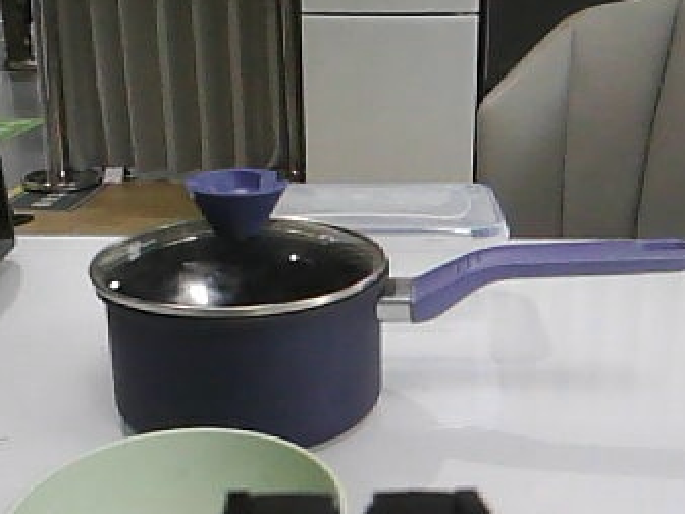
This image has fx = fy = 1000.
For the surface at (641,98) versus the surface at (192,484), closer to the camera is the surface at (192,484).
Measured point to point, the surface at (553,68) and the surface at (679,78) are 0.19m apart.
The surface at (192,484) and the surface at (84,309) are 0.33m apart.
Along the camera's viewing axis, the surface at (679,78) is 1.54m out.
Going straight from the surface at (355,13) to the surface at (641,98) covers 1.83m.
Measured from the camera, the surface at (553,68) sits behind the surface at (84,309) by 0.83m.
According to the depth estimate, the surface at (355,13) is 3.27m from the camera.
